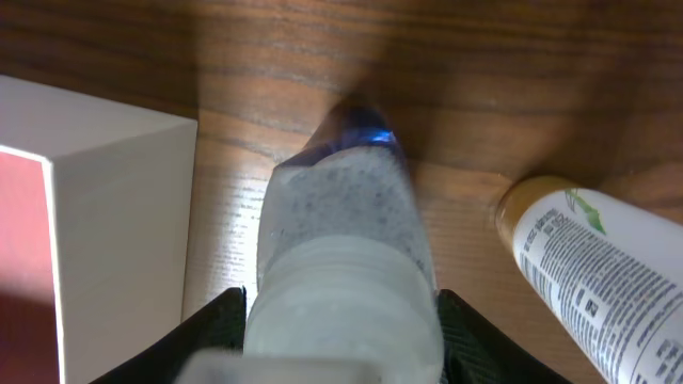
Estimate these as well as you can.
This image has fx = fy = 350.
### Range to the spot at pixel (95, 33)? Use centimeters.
17.0 centimeters

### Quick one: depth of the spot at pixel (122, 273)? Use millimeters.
147 millimeters

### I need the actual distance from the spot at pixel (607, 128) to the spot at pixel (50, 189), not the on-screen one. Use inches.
8.9 inches

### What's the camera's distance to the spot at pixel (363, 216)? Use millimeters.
87 millimeters

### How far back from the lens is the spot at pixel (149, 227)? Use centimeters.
16.2 centimeters

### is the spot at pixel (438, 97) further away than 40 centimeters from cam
no

